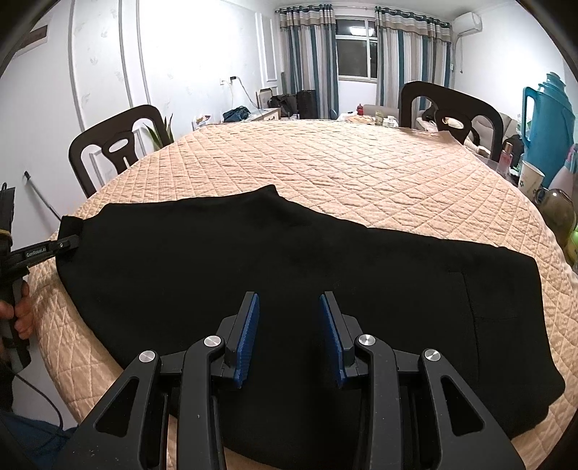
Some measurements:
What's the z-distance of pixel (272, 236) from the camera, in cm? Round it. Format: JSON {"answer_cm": 21}
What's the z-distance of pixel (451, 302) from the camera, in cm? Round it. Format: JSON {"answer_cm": 13}
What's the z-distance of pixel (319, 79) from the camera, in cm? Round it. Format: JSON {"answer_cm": 324}
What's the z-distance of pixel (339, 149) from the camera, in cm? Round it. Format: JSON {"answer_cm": 39}
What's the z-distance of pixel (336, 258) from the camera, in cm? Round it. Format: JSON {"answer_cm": 18}
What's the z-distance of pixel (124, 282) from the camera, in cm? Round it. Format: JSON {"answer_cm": 18}
